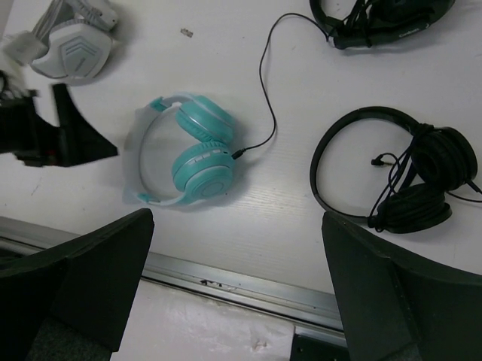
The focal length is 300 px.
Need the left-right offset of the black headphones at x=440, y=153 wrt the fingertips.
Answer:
Right by 0.200 m
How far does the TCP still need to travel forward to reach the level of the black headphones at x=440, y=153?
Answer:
About 0.130 m
